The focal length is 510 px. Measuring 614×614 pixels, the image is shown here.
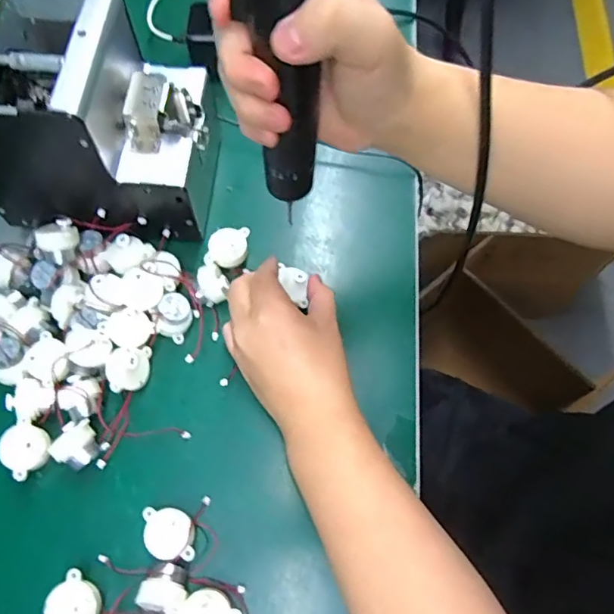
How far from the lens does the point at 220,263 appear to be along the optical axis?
1.419 feet

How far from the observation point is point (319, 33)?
0.753 ft

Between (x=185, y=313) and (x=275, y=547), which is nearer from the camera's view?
(x=275, y=547)

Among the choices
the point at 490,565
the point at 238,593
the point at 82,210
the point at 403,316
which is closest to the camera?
the point at 238,593

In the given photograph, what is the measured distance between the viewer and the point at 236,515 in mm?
366

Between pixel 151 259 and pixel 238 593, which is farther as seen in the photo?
pixel 151 259

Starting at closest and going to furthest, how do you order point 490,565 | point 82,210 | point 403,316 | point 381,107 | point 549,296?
point 381,107 → point 490,565 → point 82,210 → point 403,316 → point 549,296

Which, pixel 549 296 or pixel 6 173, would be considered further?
pixel 549 296

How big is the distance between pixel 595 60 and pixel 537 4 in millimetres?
376

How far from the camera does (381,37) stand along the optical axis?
242 mm

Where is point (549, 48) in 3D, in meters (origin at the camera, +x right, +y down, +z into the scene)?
(1.044, -1.110, 2.269)

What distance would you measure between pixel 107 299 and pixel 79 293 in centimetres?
2.2

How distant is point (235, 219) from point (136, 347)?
167 millimetres

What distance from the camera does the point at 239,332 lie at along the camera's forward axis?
1.177ft

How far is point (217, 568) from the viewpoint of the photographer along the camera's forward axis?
34.8 cm

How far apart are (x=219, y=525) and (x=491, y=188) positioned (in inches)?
12.07

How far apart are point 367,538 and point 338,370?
0.11 m

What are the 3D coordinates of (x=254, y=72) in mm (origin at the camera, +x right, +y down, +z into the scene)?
(-27, -117, 263)

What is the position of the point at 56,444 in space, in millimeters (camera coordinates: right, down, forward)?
(-184, 101, 364)

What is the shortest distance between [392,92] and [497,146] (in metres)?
0.10

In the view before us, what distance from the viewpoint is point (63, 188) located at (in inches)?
16.24

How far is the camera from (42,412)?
379 millimetres

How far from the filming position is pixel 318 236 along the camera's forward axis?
50.4cm
